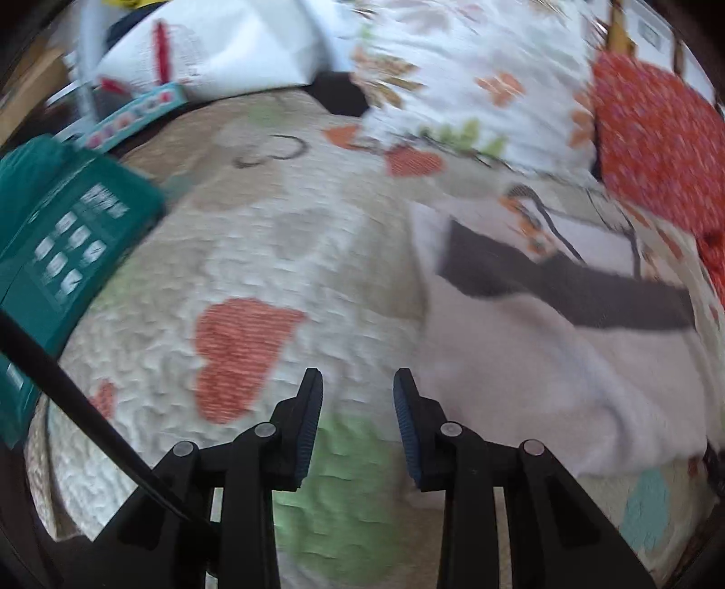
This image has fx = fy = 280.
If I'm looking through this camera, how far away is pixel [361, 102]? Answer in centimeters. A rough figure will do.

44 centimeters

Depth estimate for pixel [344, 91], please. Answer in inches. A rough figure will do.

17 inches

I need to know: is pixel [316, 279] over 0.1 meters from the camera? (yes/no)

yes

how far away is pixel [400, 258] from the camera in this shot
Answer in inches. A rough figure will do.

9 inches

